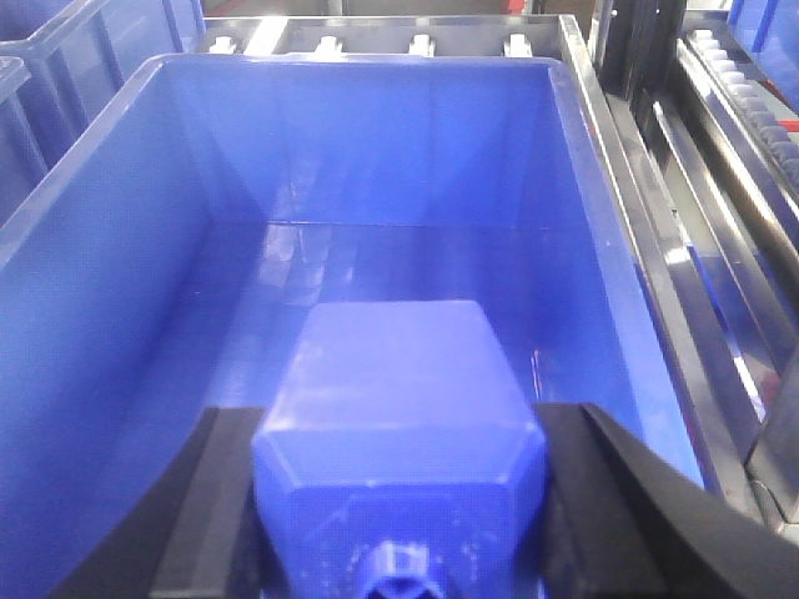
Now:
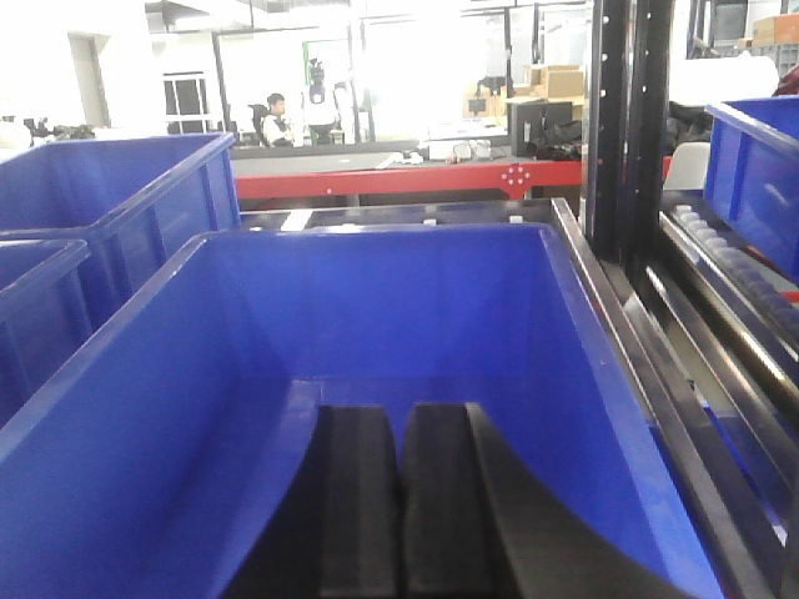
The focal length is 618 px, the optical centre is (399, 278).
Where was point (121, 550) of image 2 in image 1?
[96, 407]
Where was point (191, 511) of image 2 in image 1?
[168, 362]
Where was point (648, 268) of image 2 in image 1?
[655, 103]
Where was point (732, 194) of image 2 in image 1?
[760, 20]
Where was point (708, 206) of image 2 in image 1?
[730, 32]
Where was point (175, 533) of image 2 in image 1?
[152, 385]
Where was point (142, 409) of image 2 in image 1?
[105, 265]
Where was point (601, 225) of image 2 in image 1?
[612, 51]
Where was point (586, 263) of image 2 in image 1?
[592, 103]
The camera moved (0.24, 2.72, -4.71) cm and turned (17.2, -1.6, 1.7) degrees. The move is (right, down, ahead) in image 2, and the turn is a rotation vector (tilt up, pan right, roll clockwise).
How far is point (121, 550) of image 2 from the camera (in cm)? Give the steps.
Match in image 1: (96, 407)
Lens distortion: small
Corrected for the turn = (96, 407) rotated by (-17.2, 1.6, -1.7) degrees = (90, 627)
Shift in y = 627 - 550 = 77 px
Pixels from centre = 627 - 278 = 349 px
Depth = (focal length × move down - pixels from centre × move ahead) / shift = (618 × 2.72 - 349 × (-4.71)) / 77 = (1680.96 - (-1643.79)) / 77 = 3324.75 / 77 = 43.2 cm
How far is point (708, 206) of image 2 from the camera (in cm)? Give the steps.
Match in image 1: (730, 32)
Lens distortion: small
Corrected for the turn = (730, 32) rotated by (-17.2, 1.6, -1.7) degrees = (724, 218)
Shift in x = 724 - 708 = 16 px
Pixels from centre = 724 - 399 = 325 px
Depth = (focal length × move right - pixels from centre × move ahead) / shift = (618 × 0.24 - 325 × (-4.71)) / 16 = (148.32 - (-1530.75)) / 16 = 1679.07 / 16 = 104.9 cm
